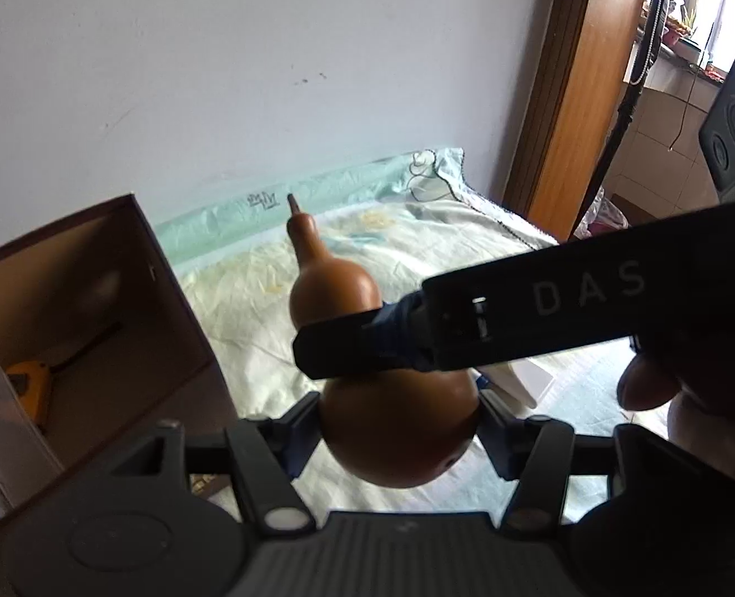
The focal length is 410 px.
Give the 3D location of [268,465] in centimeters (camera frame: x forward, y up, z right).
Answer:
(7.8, -3.4, -2.1)

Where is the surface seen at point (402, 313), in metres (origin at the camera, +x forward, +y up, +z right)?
(0.105, -0.004, 0.009)

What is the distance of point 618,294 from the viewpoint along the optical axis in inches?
2.40

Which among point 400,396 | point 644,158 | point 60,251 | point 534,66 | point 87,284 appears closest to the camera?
point 400,396

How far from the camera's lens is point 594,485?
24.4 cm

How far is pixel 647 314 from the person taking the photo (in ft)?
0.193

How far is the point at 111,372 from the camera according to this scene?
285 mm

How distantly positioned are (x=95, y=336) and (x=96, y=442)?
10.8cm

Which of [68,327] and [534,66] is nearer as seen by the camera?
[68,327]

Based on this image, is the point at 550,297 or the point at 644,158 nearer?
the point at 550,297

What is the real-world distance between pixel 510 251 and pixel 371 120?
230 mm

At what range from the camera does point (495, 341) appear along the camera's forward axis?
7.4 cm

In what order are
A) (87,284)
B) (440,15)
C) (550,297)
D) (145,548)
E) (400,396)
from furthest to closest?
(440,15) → (87,284) → (400,396) → (550,297) → (145,548)

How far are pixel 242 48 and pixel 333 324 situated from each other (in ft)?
1.065

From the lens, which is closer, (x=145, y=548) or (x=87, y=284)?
(x=145, y=548)

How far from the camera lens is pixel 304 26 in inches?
13.43

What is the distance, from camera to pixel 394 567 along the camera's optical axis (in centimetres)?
5.0

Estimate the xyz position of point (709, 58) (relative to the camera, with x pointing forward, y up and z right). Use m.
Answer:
(0.982, 0.968, 1.314)

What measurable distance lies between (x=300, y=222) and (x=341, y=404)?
9.9 centimetres

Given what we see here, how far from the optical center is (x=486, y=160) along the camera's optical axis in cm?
66.9

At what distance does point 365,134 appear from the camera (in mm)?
475

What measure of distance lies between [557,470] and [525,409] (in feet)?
0.830

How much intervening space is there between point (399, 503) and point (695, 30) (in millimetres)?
1634
